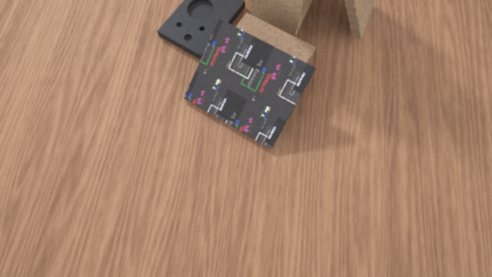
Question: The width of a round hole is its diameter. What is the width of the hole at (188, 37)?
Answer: 0.4 inches

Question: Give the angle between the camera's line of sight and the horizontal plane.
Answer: 70°

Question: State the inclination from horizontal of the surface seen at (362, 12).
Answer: 64°

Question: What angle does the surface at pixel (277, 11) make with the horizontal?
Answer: 90°

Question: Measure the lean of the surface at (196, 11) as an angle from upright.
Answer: 90°

